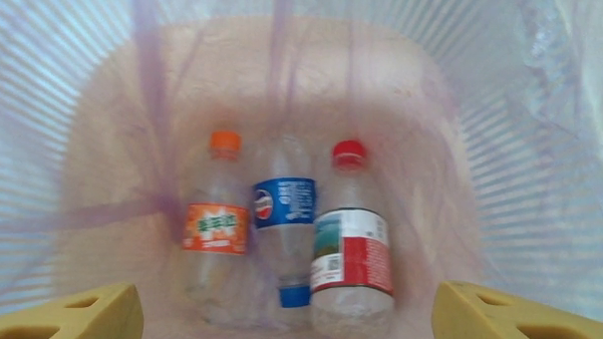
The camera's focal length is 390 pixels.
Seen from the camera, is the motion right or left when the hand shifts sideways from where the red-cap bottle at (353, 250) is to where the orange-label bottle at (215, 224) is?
Left
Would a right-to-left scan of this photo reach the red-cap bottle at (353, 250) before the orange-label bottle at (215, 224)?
Yes
